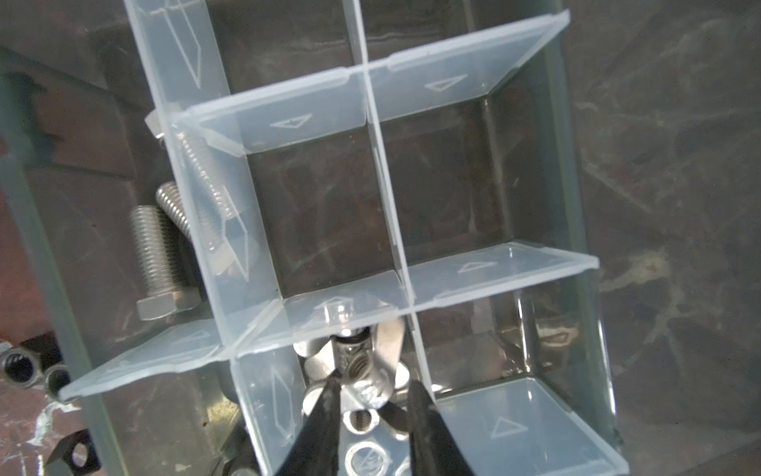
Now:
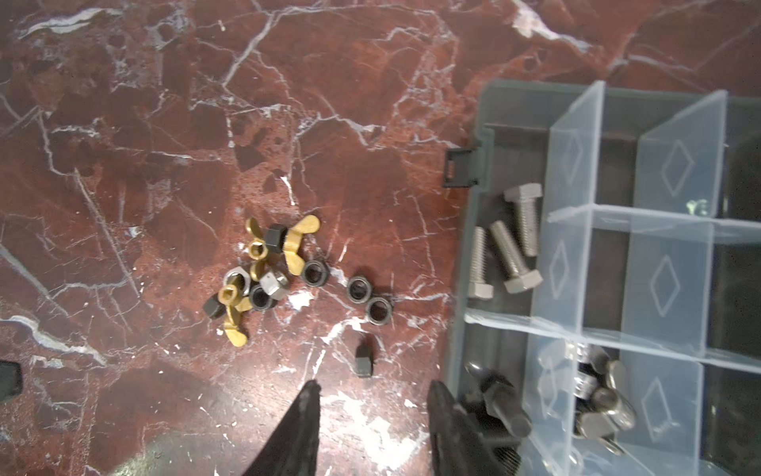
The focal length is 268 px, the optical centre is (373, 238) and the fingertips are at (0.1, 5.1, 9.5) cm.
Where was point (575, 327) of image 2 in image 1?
[220, 335]
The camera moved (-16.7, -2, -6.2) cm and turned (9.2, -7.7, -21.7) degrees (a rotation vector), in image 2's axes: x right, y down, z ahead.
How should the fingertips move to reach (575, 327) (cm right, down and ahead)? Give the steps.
Match in image 1: (220, 335)
Lens distortion: small
Corrected for the turn = (220, 335) rotated by (-9.2, 7.7, 21.7) degrees = (226, 319)
Disparity in x = 226 − 575 = -349 px
Pixels from centre = 226 − 373 = -147 px
Depth = (focal length × move right − pixels from centre × move ahead) / disparity = (268 × (-16.7) − (-147) × (-6.2)) / (-349) = (-4475.6 − 911.4) / (-349) = -5387 / (-349) = 15.4 cm
Right of the camera ≈ 11.7 cm
Down from the camera ≈ 4.7 cm
Offset = (right, down, depth) − fingertips = (11.7, 4.7, 15.4) − (0.1, 5.1, 9.5) = (11.6, -0.4, 5.9) cm
Would the fingertips close on that exact spot? no
